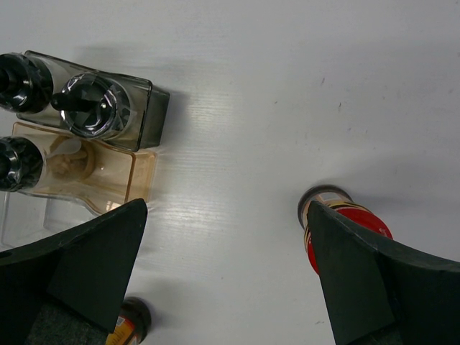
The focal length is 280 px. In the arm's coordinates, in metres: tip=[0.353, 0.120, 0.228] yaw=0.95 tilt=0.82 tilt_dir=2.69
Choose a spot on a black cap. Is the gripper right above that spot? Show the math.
Black cap: at (26, 79)
Where the gripper would land: (262, 173)
Error right in the image ≈ -0.217 m
Error up in the image ≈ 0.097 m
Image right, in the arm's axes = (cos(yaw), sin(yaw)) = (cos(0.95), sin(0.95)) = (0.582, 0.813)
Image up, in the arm's axes = (-sin(yaw), cos(yaw)) = (-0.813, 0.582)
Move = error right × image right + error up × image up = -0.217 × (0.582, 0.813) + 0.097 × (-0.813, 0.582) = (-0.205, -0.120) m
Target = tip + move = (0.353, 0.120) + (-0.205, -0.120) = (0.148, 0.000) m
Distance to move = √((-0.205)² + (-0.120)²) = 0.238 m
Lined up (within 0.02 m)? 0.238 ≥ 0.02, so no
